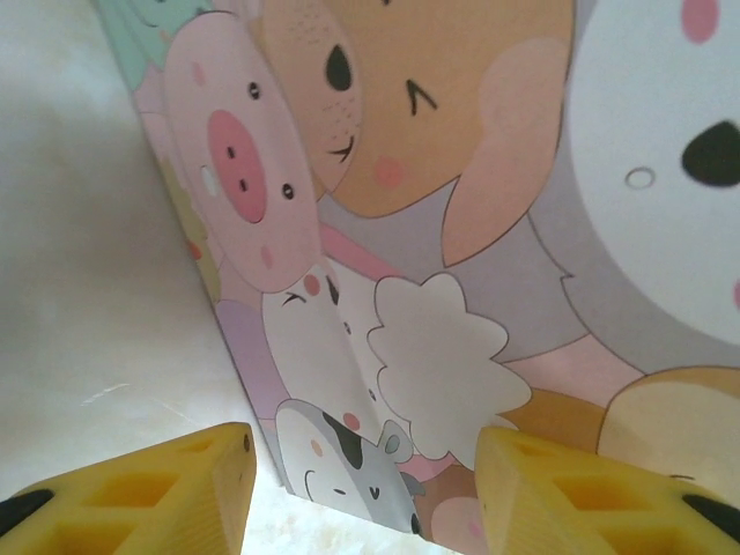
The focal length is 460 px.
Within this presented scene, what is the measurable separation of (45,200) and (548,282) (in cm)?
12.4

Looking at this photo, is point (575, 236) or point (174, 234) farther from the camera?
point (174, 234)

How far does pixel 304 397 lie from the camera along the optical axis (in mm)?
129

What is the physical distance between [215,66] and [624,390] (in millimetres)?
98

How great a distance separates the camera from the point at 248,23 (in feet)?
0.28

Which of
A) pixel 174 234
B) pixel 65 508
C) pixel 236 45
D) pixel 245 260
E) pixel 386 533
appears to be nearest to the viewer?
pixel 65 508

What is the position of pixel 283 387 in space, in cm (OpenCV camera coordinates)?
(-2.3, 3.2, 13.5)

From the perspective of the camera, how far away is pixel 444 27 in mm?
62

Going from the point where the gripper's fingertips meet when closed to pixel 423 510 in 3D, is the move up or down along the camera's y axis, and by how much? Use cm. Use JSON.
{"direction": "down", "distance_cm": 2.3}

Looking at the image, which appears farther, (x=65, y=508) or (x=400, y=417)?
(x=400, y=417)

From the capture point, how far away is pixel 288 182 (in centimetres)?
9.5

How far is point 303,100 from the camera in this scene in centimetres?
8.3

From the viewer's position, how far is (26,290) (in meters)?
0.11

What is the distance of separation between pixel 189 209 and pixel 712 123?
12.1 centimetres

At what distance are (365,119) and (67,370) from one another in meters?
0.10

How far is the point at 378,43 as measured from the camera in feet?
0.23

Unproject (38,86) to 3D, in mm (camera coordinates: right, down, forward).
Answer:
(-86, -52, 119)

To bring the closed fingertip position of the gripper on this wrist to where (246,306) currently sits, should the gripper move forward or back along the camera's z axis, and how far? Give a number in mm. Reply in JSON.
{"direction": "forward", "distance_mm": 36}

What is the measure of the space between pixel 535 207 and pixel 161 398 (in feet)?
0.40

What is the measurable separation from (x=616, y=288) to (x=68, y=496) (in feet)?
0.27

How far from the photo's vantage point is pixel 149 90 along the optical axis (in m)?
0.12

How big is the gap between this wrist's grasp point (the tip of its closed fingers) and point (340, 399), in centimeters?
2.5

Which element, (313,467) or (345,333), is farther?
(313,467)

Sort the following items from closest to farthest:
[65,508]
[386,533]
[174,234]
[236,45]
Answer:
[65,508] < [236,45] < [174,234] < [386,533]

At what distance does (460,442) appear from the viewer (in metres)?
0.10

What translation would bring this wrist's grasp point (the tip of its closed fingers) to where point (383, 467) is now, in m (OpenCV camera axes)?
(0.005, 0.014, 0.024)

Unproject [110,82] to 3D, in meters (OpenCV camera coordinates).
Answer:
(-0.074, -0.058, 0.132)
